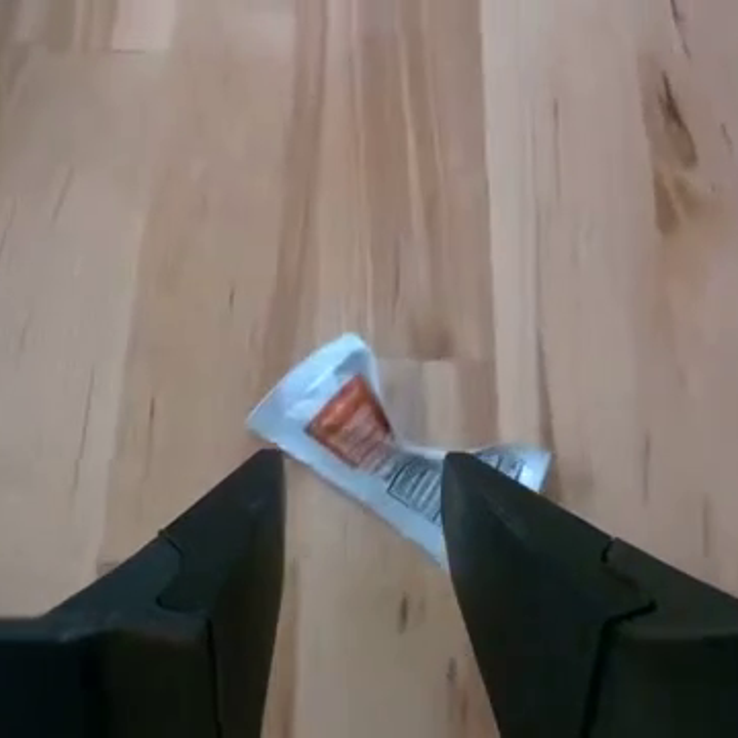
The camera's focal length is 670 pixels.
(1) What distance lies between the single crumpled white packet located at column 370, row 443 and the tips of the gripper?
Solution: 4.1 centimeters.
